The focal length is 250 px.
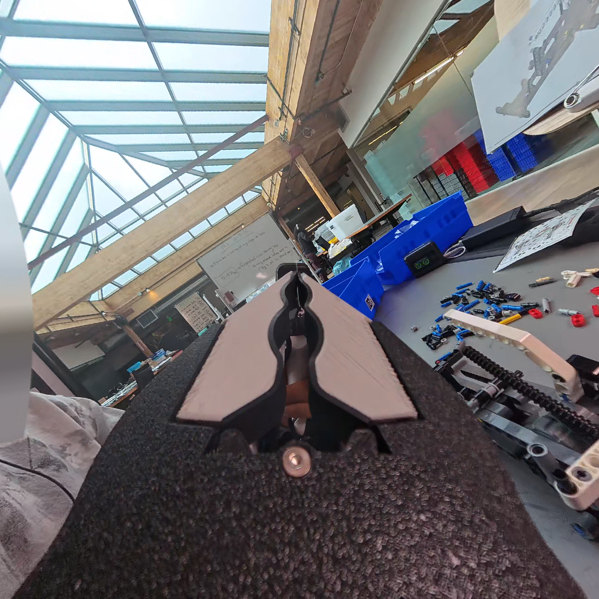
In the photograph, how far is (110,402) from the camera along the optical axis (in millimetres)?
2752

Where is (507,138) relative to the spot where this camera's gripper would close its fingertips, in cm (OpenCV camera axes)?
(29.8, -21.7, 20.7)

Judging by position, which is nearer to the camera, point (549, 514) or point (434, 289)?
point (549, 514)

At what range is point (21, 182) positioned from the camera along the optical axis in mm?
4341

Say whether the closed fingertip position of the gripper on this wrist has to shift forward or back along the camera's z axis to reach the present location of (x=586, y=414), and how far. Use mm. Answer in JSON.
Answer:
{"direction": "back", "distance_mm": 29}

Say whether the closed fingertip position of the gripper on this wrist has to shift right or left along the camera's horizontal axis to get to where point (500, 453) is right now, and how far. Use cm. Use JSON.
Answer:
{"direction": "right", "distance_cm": 14.5}

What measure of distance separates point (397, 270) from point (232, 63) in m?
5.851

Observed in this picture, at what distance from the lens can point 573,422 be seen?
11.8cm

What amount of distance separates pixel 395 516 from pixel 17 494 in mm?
310

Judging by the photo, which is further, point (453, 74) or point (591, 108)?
point (453, 74)

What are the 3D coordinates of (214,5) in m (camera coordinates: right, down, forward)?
(-1.212, -4.188, 3.583)

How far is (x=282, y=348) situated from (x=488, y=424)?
15.9 cm

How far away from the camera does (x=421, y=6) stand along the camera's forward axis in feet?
10.659

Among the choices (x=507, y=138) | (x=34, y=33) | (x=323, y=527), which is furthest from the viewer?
(x=34, y=33)

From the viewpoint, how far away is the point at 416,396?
69 millimetres

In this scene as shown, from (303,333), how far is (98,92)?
594.9cm

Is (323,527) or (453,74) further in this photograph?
(453,74)

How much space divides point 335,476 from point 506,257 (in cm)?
48.8

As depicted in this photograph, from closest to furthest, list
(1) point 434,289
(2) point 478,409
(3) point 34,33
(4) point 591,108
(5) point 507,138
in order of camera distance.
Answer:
(2) point 478,409 → (4) point 591,108 → (5) point 507,138 → (1) point 434,289 → (3) point 34,33

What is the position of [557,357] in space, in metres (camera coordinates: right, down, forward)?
(0.134, 0.030, 0.131)

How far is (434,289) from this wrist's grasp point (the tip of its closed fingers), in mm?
428

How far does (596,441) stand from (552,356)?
0.127 feet

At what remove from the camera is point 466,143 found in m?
4.091

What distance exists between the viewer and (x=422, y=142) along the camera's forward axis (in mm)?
4528

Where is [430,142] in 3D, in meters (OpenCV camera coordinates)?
(2.313, -2.763, 4.421)

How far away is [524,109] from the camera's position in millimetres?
331

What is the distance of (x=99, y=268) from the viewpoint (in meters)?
4.765
